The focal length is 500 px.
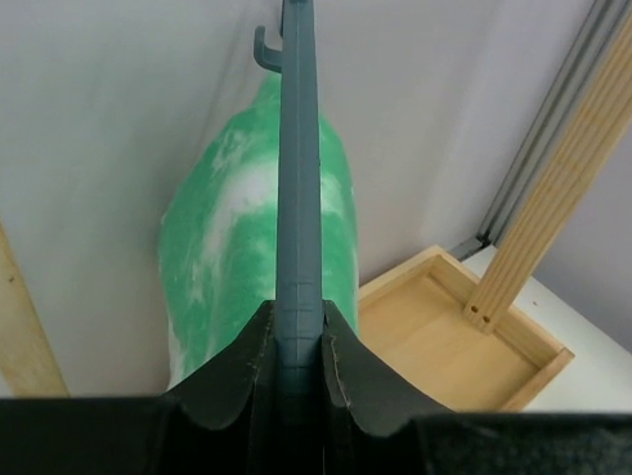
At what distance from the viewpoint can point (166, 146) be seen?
35.7 cm

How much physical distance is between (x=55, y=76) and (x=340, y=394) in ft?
0.895

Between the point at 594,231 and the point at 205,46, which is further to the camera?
the point at 594,231

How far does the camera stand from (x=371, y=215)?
612 millimetres

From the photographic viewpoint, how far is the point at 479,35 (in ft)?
1.719

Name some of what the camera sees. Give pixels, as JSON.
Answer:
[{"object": "grey-blue hanger", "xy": [296, 133]}]

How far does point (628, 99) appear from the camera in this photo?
466mm

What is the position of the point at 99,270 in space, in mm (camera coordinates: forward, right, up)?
(387, -170, -26)

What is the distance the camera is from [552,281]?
32.68 inches

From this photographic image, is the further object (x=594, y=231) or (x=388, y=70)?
(x=594, y=231)

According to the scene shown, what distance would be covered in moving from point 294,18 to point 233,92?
21.2 centimetres

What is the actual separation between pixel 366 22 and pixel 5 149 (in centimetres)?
28.2

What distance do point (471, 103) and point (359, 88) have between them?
0.677 ft

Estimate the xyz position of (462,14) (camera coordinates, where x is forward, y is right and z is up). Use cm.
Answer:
(48.4, 13.9, 21.1)

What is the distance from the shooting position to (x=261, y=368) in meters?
0.094

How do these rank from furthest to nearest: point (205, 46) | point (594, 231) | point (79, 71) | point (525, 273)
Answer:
point (594, 231) → point (525, 273) → point (205, 46) → point (79, 71)

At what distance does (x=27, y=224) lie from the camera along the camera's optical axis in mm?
321

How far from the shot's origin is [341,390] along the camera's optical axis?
0.085 meters
